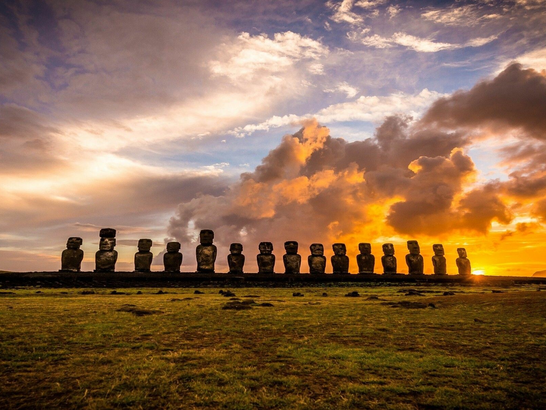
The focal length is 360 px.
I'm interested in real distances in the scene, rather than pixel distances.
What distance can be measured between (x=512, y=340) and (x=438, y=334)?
49.7 inches

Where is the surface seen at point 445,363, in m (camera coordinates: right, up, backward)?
(2.51, -2.32, -5.30)

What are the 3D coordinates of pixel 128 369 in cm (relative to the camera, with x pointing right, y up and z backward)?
(-190, -217, -470)

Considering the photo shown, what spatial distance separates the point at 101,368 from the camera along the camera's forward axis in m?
4.76

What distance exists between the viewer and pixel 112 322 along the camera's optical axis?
8.21 metres

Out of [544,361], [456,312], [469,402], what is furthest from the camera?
[456,312]

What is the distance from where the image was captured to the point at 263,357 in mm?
5526

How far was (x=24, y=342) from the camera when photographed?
19.9 ft

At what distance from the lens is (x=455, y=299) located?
1362 centimetres

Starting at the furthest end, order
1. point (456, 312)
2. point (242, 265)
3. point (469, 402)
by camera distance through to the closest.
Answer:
point (242, 265) → point (456, 312) → point (469, 402)

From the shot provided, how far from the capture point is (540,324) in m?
8.40

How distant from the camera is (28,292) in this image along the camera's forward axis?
1734 centimetres

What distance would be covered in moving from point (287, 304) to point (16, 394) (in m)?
9.53

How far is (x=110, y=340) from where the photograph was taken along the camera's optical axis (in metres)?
6.37

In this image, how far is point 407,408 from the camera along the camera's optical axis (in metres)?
3.67

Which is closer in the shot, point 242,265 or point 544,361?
point 544,361

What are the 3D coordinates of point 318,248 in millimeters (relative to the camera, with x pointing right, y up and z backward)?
(4024, -3906, -31735)

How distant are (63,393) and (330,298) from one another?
43.2 ft

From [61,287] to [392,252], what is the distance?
27122 millimetres

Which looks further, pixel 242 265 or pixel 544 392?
pixel 242 265

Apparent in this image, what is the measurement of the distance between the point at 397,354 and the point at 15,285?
24244mm

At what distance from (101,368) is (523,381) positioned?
5.42m

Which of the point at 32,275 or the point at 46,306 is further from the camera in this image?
the point at 32,275
